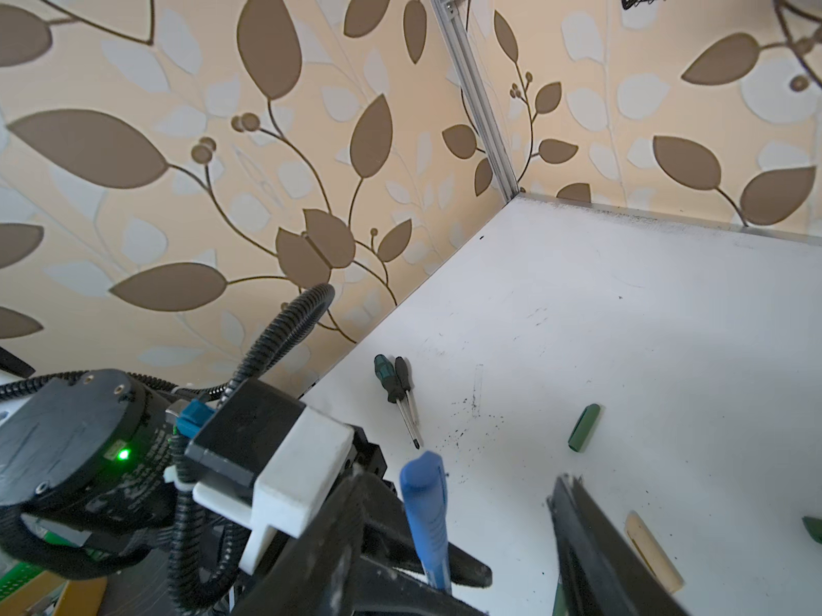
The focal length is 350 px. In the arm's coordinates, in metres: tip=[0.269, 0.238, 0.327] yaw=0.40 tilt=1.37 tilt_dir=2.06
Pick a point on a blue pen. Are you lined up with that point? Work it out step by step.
Blue pen: at (423, 476)
Spot straight below the gripper: below the image
Gap right in the image: about -0.013 m
Gap up in the image: about 0.010 m
Image right, in the arm's axes = (cos(yaw), sin(yaw)) = (cos(0.40), sin(0.40)) = (0.921, 0.389)
Image up, in the arm's axes = (-sin(yaw), cos(yaw)) = (-0.389, 0.921)
Move = gap right * image right + gap up * image up = -0.013 * (0.921, 0.389) + 0.010 * (-0.389, 0.921) = (-0.016, 0.004) m
New position = tip + move = (0.269, 0.238) + (-0.016, 0.004) = (0.253, 0.242) m
Distance to move = sqrt((-0.016)^2 + 0.004^2) = 0.016 m
Lined up (within 0.02 m)? 0.016 < 0.02, so yes
